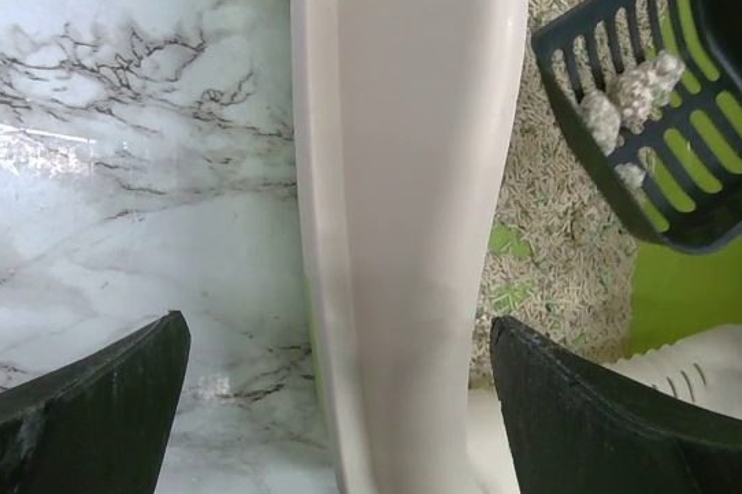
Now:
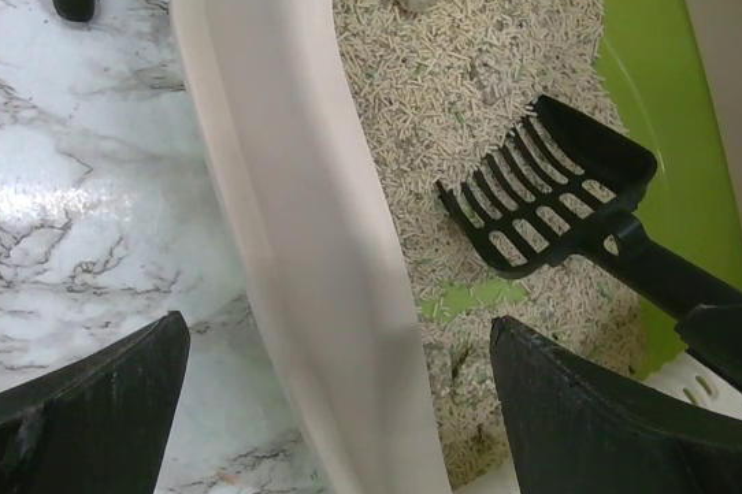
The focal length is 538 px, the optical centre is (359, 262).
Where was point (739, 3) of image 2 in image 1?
out of view
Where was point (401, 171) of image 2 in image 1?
hidden
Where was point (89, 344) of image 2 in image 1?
[208, 177]
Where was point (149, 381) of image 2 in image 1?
on the gripper
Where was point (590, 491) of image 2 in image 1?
on the gripper
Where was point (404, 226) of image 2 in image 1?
hidden
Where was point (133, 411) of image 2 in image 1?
on the gripper
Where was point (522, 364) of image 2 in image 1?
on the gripper
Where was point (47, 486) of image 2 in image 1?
on the gripper
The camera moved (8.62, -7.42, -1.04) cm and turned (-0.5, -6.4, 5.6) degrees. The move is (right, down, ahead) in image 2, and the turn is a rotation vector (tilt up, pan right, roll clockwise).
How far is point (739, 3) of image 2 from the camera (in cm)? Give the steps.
In image 1: out of view, so can't triangulate
Depth ≈ 25.4 cm
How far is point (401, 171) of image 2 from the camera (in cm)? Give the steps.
In image 1: hidden, so can't triangulate
Depth ≈ 30.3 cm
